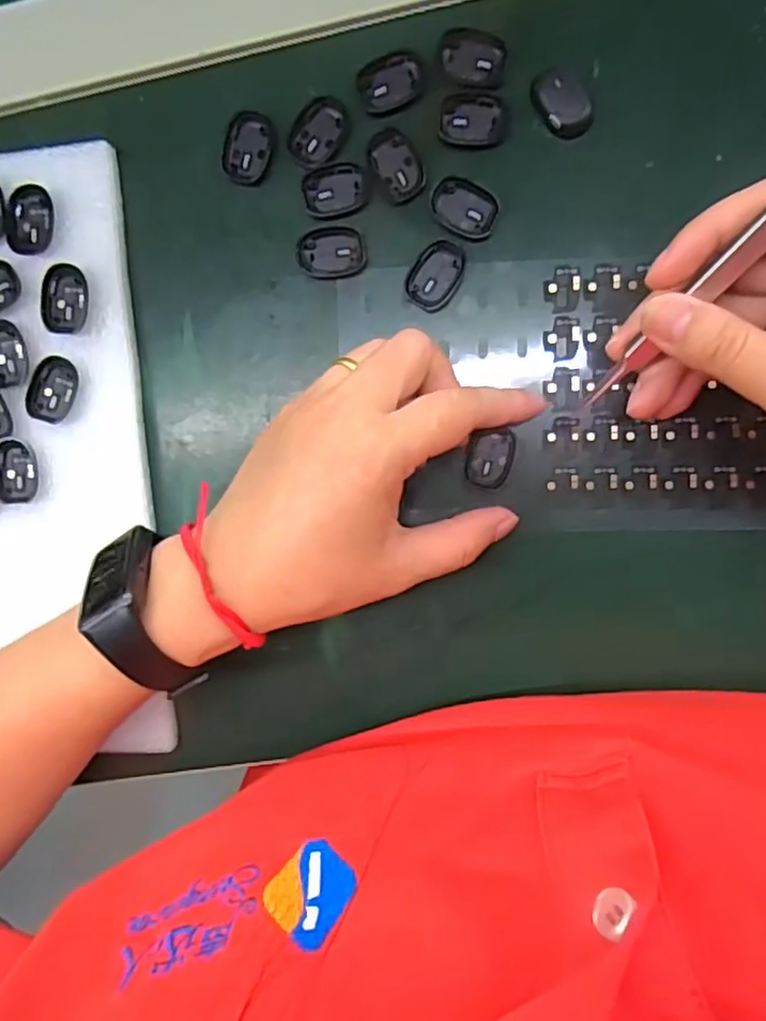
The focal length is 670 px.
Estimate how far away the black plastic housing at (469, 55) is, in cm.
26.6
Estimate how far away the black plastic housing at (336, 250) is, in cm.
27.8
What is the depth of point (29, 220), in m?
0.277
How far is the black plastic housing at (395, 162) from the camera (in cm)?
27.2
